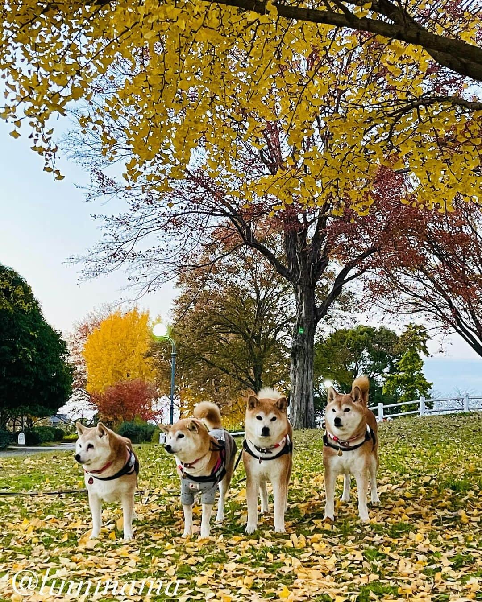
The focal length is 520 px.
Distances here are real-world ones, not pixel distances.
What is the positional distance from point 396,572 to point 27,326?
23.0 m

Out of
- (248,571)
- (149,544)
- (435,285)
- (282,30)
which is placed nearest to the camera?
(248,571)

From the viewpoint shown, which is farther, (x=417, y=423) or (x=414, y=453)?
(x=417, y=423)

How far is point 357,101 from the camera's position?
7.04 metres

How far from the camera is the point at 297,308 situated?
14.5 meters

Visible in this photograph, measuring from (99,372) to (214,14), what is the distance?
26857mm

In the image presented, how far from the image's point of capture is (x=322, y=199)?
699 centimetres

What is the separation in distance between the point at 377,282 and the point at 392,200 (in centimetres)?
283

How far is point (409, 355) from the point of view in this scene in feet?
90.3

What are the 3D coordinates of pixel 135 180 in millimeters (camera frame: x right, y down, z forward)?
(-1244, -1412, 6160)

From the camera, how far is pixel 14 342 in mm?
23438

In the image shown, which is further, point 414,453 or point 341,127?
point 414,453

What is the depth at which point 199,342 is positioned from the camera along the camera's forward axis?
23344mm

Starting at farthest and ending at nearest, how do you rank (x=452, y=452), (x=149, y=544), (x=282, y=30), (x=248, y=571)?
1. (x=452, y=452)
2. (x=282, y=30)
3. (x=149, y=544)
4. (x=248, y=571)

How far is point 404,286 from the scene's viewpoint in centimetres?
1370

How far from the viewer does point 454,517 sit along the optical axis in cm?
515

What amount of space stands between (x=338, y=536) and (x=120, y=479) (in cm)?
196

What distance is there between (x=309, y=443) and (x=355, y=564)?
672 centimetres

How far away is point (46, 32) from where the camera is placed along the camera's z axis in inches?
187

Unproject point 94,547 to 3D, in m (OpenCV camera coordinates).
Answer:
(-1.26, 2.12, 4.50)

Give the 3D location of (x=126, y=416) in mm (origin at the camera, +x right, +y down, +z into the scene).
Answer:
(-5824, 5892, 26703)

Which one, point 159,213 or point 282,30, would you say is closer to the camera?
point 282,30

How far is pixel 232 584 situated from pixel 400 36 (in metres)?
4.28
